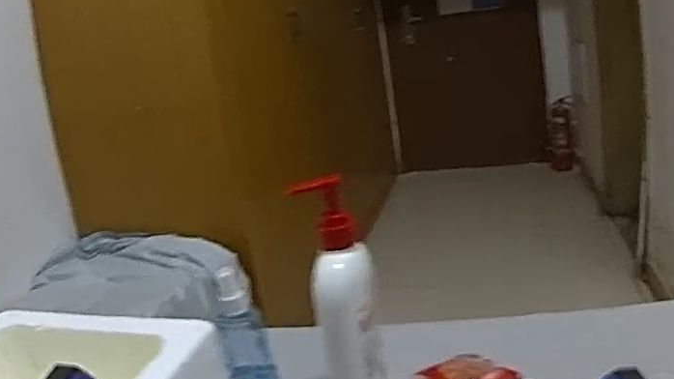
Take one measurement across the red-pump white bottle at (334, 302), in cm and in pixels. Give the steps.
True size ~ 4.6 cm
Edges: (312, 306), (373, 296)
Size in pixels = sqrt((373 - 312)**2 + (306 - 296)**2) = 62 px
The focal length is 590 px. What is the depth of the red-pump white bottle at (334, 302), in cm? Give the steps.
Distance = focal length * true size / size in pixels = 590 * 4.6 / 62 = 43.8 cm
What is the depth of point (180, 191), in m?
1.61
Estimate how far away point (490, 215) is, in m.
3.07
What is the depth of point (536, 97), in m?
3.73
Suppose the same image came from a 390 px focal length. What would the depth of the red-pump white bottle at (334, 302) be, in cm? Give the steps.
Distance = focal length * true size / size in pixels = 390 * 4.6 / 62 = 28.9 cm
